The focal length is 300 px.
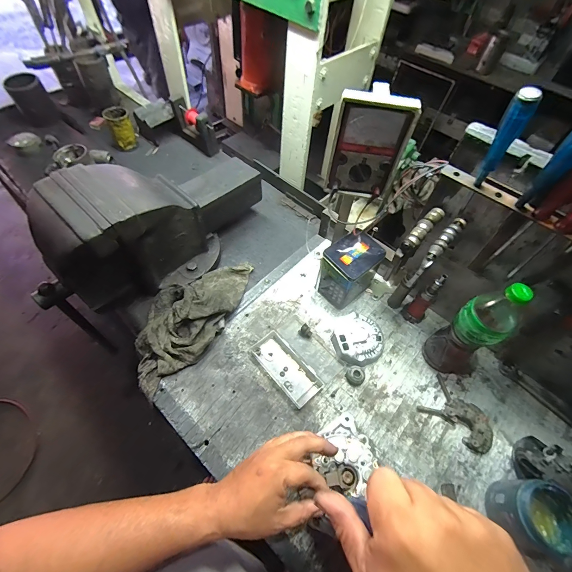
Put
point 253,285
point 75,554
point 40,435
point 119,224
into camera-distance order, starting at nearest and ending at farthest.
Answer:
point 75,554, point 119,224, point 253,285, point 40,435

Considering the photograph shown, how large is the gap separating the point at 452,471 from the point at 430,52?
2582mm

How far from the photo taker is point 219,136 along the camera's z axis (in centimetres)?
168.0

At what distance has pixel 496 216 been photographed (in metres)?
0.50

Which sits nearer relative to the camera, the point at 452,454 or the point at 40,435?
the point at 452,454

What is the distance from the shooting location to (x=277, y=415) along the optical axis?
598mm

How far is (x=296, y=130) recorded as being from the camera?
977mm

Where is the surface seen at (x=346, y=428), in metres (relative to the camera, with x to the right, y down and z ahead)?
(0.104, 0.243, 0.521)

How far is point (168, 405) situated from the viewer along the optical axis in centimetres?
59.9

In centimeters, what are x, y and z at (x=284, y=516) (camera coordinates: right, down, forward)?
(-0.2, 27.6, 36.4)

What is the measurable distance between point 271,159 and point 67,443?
1.49m

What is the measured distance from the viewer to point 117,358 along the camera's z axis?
4.893ft

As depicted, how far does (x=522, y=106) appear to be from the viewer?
14.04 inches

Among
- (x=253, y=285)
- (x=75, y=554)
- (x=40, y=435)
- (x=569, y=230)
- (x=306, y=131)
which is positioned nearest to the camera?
(x=75, y=554)

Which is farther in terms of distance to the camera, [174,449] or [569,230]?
[174,449]

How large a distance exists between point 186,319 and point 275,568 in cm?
107.6

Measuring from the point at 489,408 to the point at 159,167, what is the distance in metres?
1.21

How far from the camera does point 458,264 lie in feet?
2.03

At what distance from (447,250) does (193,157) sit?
93.2 centimetres

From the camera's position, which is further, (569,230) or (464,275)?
(464,275)

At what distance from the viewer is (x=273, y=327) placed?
708mm

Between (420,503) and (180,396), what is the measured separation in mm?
508

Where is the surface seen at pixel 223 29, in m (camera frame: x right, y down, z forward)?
(-0.268, -1.094, 1.300)
